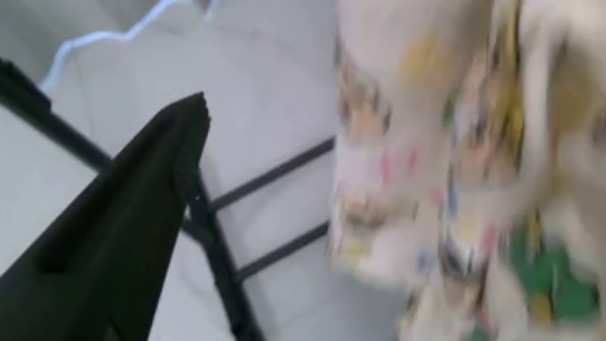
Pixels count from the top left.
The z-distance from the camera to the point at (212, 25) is 1.192 m.
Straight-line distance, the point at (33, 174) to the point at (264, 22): 0.559 m.
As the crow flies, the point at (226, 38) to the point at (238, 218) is 0.425 m.
